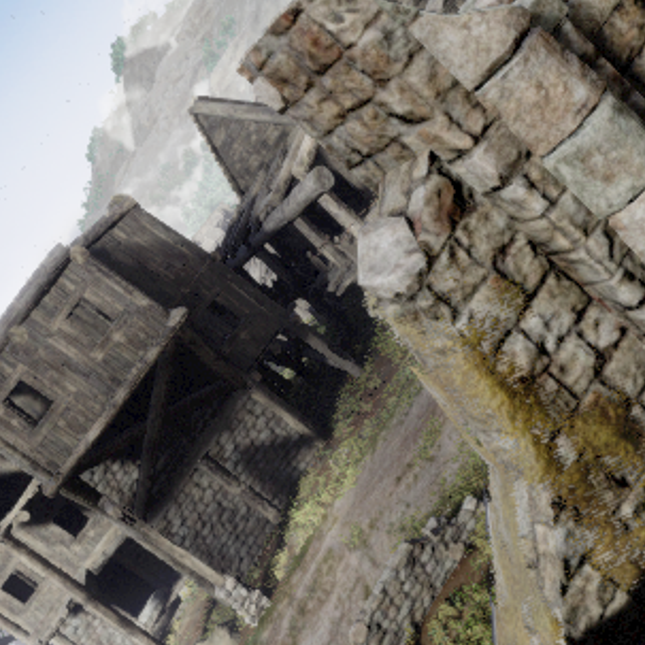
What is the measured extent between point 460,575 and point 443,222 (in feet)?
24.7

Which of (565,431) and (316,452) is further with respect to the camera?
(316,452)

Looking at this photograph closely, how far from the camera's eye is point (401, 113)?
5066mm

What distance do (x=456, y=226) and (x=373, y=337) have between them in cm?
1552

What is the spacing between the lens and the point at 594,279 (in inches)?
215

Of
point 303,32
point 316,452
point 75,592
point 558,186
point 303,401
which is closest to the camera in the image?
point 303,32

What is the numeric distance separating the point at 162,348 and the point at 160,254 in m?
3.55

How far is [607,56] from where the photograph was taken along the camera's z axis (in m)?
5.93

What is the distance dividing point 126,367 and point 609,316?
1187 cm

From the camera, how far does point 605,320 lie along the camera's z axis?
569 cm

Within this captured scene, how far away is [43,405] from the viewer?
76.0 feet

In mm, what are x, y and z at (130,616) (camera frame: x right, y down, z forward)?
(-6479, 9899, 21286)

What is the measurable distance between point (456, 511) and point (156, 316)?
8052 mm

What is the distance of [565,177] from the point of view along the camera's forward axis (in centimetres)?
520

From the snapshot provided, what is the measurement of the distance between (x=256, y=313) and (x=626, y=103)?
14098 mm

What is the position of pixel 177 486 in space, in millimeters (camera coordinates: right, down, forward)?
(-3923, 4413, 17472)

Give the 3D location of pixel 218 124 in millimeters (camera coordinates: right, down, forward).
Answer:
(-3515, -6241, 22604)

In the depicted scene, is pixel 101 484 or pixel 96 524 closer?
pixel 101 484

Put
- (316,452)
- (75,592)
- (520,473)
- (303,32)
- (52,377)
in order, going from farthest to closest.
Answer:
(316,452), (75,592), (52,377), (520,473), (303,32)

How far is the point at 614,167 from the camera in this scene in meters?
5.11

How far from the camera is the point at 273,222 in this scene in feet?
65.2

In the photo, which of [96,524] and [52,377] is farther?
[96,524]

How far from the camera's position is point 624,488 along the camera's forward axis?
5644 mm
